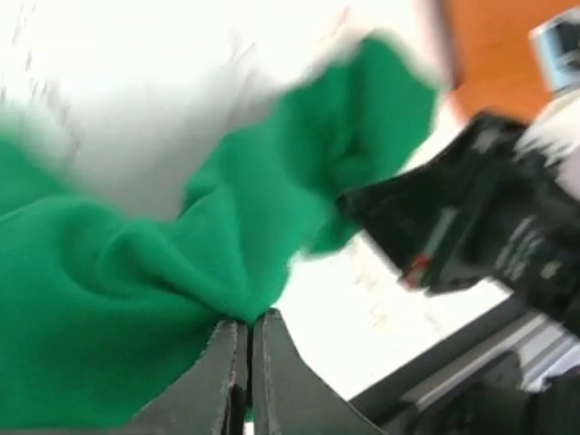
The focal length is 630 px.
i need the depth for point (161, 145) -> Around 39.3 cm.
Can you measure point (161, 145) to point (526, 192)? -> Around 21.5 cm.
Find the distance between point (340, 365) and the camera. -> Around 48.8 cm.
